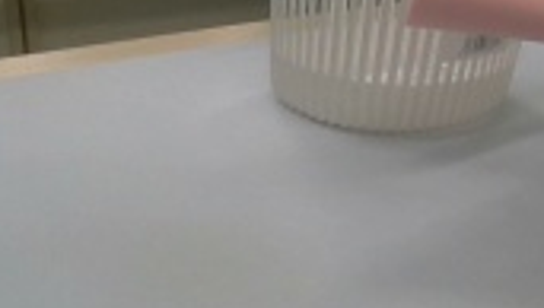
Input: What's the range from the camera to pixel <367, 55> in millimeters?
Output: 359 millimeters
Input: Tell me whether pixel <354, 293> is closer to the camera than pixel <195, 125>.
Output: yes
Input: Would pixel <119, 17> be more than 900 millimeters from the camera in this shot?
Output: yes
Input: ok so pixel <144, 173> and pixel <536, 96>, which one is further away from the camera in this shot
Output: pixel <536, 96>
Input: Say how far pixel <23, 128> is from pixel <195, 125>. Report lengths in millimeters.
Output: 93 millimeters
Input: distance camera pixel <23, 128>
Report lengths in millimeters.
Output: 364 millimeters
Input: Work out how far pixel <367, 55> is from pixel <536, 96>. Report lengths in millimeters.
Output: 144 millimeters
